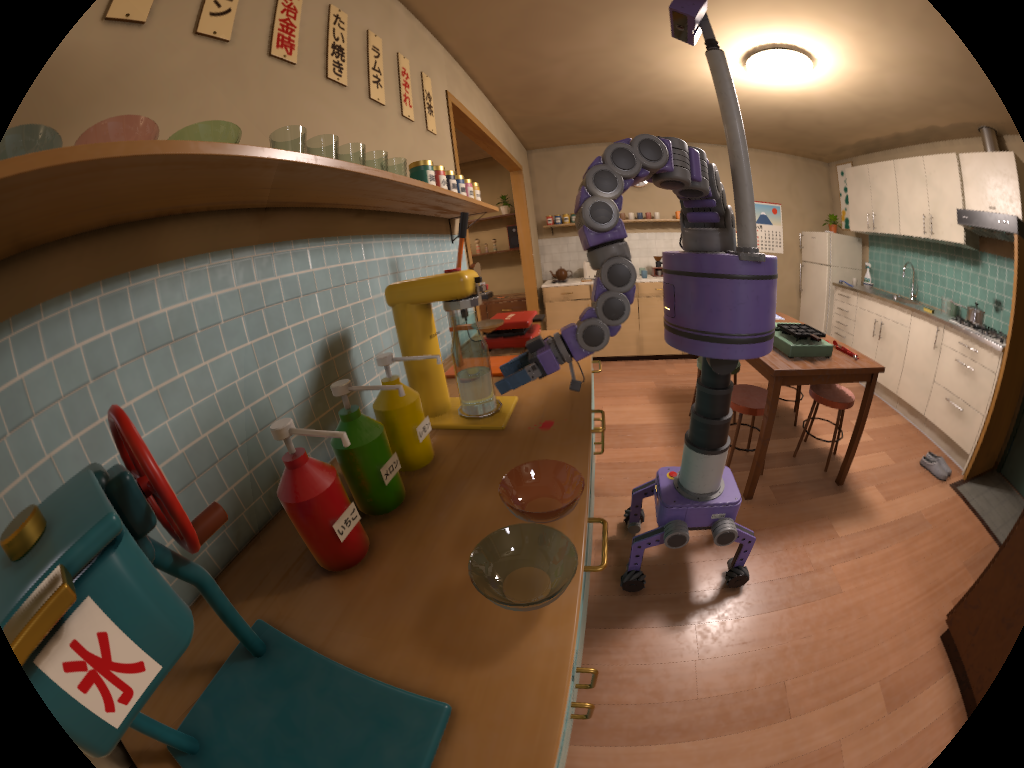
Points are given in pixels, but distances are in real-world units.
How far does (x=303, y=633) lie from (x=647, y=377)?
123.49 inches

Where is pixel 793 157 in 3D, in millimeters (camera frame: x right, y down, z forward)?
(3364, -2707, 2426)

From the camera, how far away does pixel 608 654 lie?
2.865ft

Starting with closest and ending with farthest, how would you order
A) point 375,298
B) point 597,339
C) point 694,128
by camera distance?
point 597,339 → point 375,298 → point 694,128

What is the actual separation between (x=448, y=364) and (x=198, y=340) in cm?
87.2

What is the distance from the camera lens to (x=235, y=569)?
0.360 m

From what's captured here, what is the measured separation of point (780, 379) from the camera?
1.137 metres

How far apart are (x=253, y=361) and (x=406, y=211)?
69.6 centimetres

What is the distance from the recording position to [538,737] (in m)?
0.180

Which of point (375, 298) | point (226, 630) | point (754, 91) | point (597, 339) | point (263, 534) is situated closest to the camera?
point (226, 630)

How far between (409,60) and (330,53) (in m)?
0.546

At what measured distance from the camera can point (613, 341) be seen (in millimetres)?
3368

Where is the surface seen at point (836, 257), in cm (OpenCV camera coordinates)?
(349.7, -136.3, 230.2)

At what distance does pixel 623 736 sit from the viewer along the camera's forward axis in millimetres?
578

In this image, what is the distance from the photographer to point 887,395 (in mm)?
1707

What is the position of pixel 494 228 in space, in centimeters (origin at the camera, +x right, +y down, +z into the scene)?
(-20.3, -180.2, 367.3)

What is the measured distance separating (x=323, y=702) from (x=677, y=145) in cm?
104.2

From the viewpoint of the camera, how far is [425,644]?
0.931 feet

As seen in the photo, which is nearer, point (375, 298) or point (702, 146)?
point (375, 298)

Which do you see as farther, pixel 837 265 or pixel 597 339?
pixel 837 265

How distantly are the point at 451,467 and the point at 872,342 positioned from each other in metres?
3.684

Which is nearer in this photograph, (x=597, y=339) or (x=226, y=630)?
(x=226, y=630)

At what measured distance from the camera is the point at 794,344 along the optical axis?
116.1 cm
